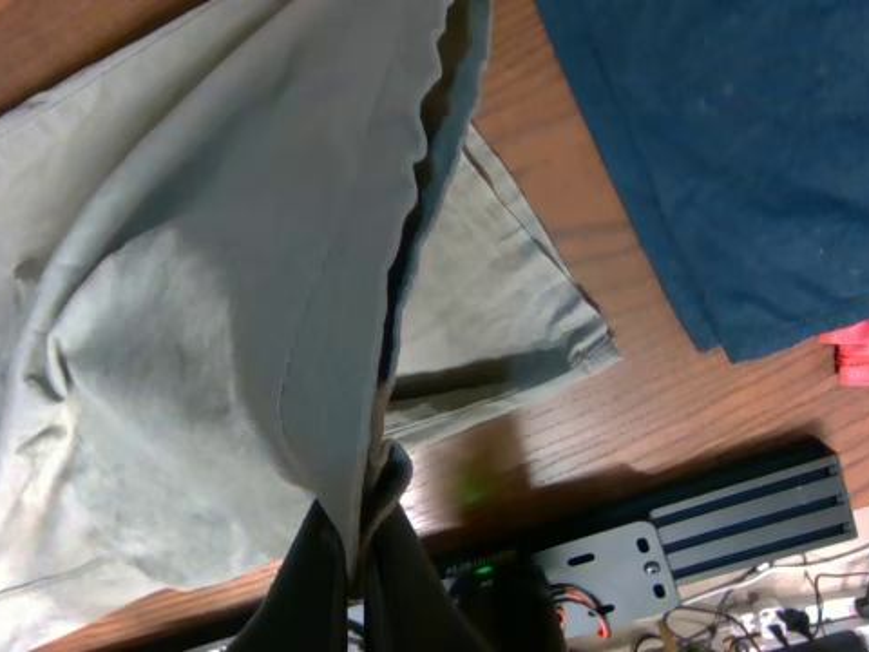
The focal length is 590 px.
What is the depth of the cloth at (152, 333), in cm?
34.1
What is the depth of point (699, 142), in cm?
28.1
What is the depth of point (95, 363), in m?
0.341
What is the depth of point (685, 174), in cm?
28.7
